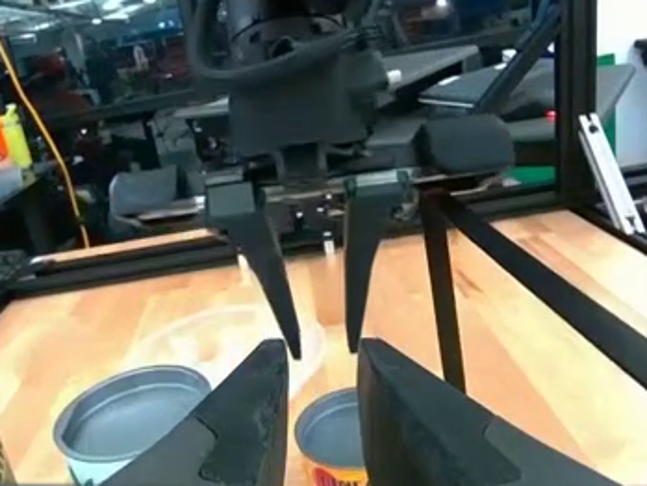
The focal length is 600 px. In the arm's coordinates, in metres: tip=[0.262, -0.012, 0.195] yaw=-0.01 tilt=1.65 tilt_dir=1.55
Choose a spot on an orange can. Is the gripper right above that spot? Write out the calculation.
Orange can: at (329, 418)
Where the gripper would land: below the image
Gap right in the image: about 0.006 m
Gap up in the image: about 0.171 m
Image right, in the arm's axes = (cos(yaw), sin(yaw)) = (cos(-0.01), sin(-0.01)) = (1.000, -0.010)
Image up, in the arm's axes = (-sin(yaw), cos(yaw)) = (0.010, 1.000)
Move = gap right * image right + gap up * image up = 0.006 * (1.000, -0.010) + 0.171 * (0.010, 1.000) = (0.008, 0.171) m
New position = tip + move = (0.262, -0.012) + (0.008, 0.171) = (0.270, 0.159) m
Length of the move = sqrt(0.008^2 + 0.171^2) = 0.171 m
Lined up (within 0.02 m)? 0.171 >= 0.02, so no
